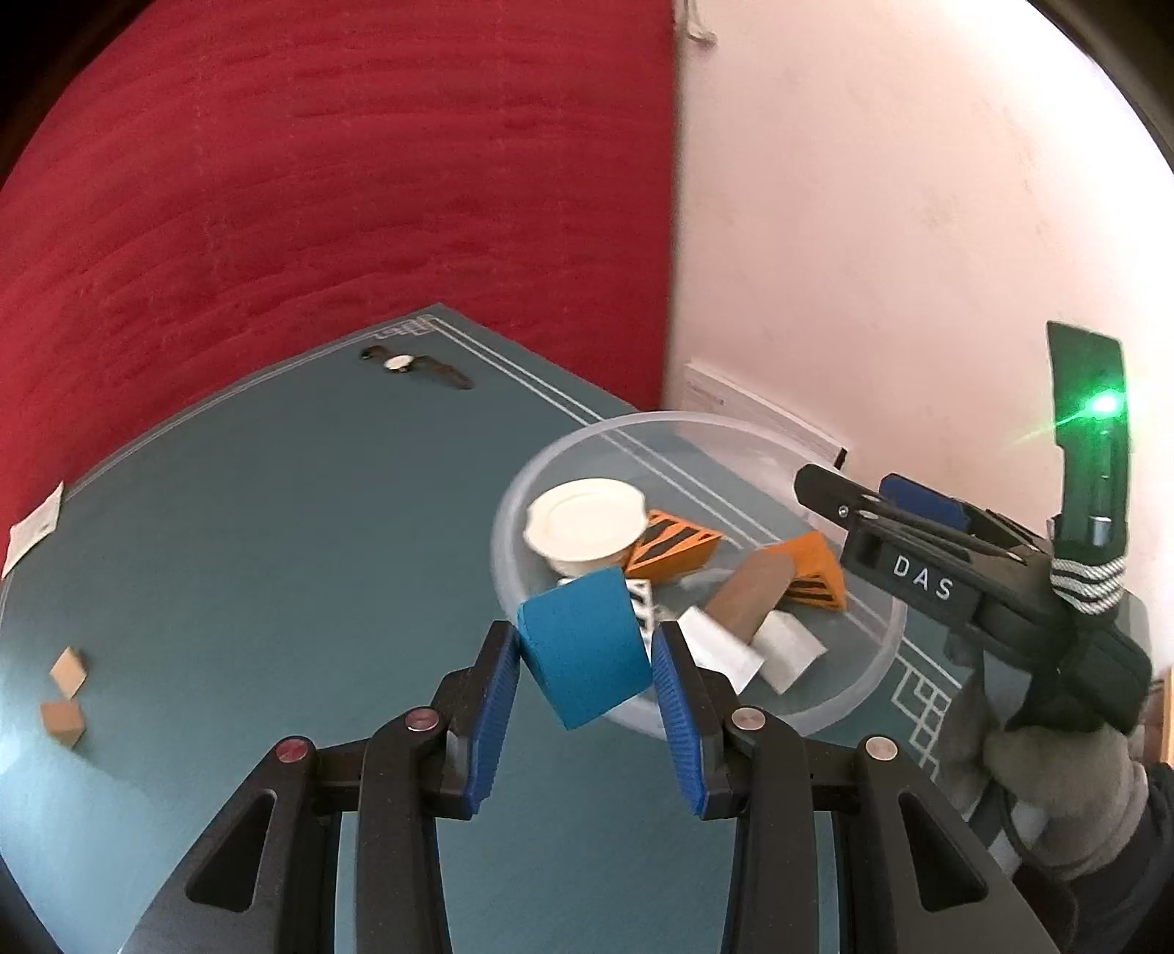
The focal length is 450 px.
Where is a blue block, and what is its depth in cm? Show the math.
Location: (585, 657)
Opposite edges: (531, 671), (639, 628)
Apparent size = √((639 − 531)² + (671 − 628)²) = 116 px
True size ≈ 3.0 cm
Depth = focal length × true size ÷ apparent size = 450 × 3.0 ÷ 116 = 11.6 cm
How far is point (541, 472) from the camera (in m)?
0.263
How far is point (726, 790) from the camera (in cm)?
6.5
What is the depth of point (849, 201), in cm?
49.8
